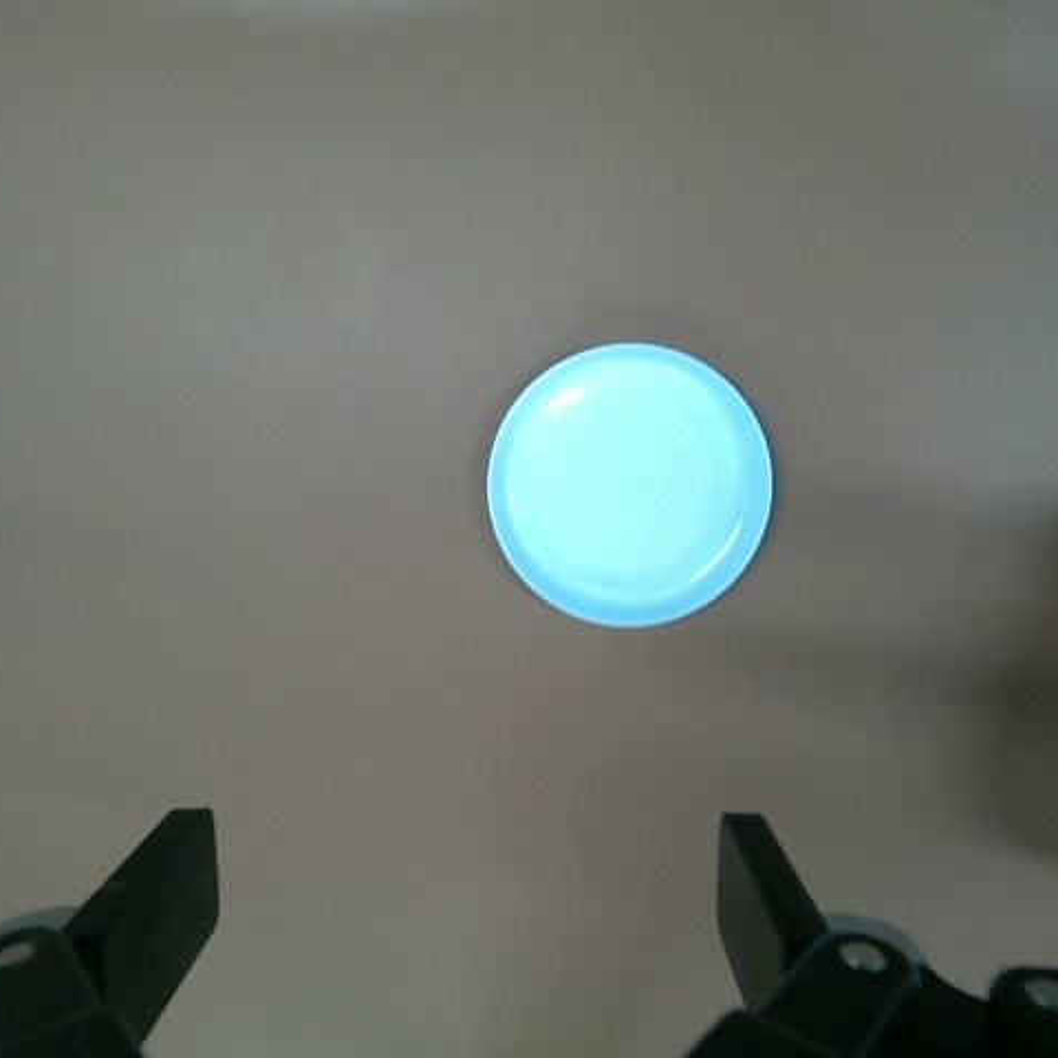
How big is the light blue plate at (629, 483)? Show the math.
Real span ≈ 18.7 cm
Edges: (529, 586), (730, 385)
Span in pixels = sqrt((730 - 529)^2 + (586 - 385)^2) = 284 px
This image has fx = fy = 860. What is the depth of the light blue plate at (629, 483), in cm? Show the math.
Depth = focal length * real span / span in pixels = 860 * 18.7 / 284 = 56.6 cm
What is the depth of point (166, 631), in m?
0.645
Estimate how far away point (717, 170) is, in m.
0.544
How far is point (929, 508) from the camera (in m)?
0.558
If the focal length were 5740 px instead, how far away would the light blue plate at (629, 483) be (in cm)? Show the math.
Depth = focal length * real span / span in pixels = 5740 * 18.7 / 284 = 378.0 cm
